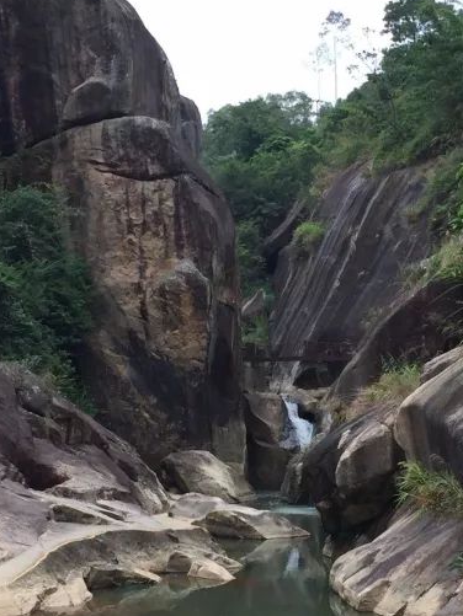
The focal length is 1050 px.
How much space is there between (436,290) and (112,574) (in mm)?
9248

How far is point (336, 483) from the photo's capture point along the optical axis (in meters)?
16.1

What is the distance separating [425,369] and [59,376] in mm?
9186

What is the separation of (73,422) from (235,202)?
1015 inches

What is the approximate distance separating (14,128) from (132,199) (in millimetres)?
3736

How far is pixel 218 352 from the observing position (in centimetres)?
2680

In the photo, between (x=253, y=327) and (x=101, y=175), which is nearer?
(x=101, y=175)

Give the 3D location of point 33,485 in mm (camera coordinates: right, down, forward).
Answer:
(-3176, 2852, 16792)

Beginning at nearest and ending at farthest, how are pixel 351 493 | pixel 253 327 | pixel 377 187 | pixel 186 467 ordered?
pixel 351 493, pixel 186 467, pixel 377 187, pixel 253 327

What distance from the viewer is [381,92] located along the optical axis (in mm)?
35562

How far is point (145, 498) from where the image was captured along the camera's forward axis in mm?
18494

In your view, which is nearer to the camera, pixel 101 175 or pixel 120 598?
pixel 120 598

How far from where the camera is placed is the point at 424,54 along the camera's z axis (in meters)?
28.3

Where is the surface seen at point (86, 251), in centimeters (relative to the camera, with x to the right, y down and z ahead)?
(-345, -134, 2541)

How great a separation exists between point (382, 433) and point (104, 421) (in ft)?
32.7

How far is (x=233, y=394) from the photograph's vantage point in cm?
2715

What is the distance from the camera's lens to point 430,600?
11467 millimetres

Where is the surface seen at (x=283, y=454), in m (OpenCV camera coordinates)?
(1.37, 3.85, 27.27)

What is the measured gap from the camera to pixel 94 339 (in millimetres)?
24643

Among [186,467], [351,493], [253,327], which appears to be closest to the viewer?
[351,493]

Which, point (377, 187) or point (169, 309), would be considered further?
point (377, 187)

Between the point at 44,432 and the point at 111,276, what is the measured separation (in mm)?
7772

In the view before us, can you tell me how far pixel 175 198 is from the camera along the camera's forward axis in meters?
25.7
